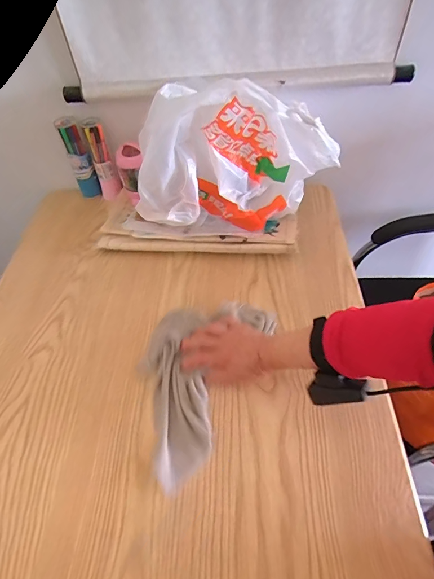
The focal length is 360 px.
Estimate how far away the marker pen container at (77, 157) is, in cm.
79.6
